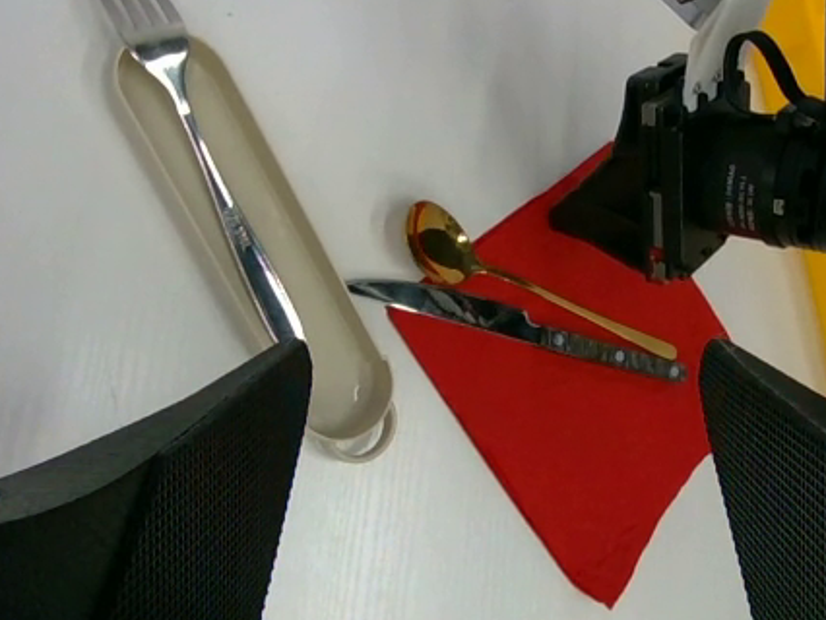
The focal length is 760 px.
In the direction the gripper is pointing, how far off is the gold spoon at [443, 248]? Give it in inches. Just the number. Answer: 7.0
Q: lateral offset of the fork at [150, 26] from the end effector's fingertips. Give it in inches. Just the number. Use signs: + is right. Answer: -5.9
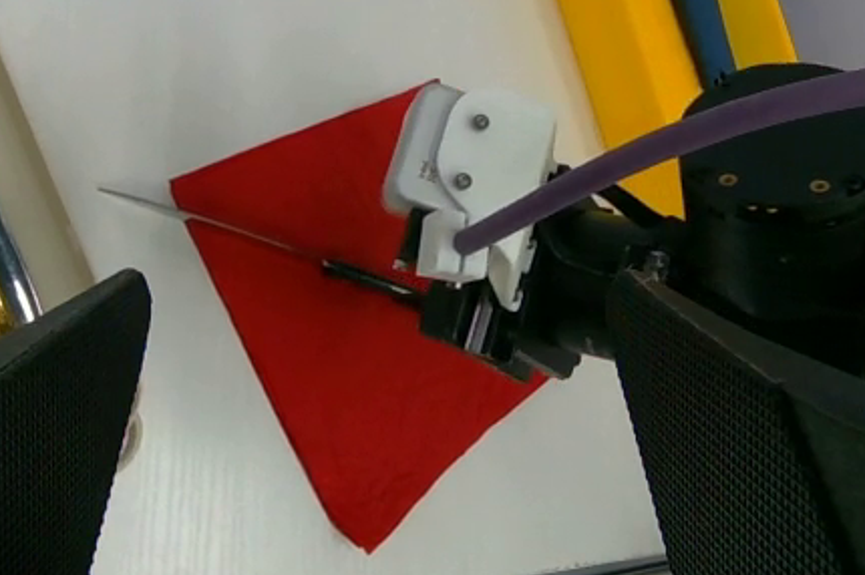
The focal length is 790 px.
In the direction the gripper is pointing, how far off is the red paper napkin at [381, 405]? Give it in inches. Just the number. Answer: 4.1
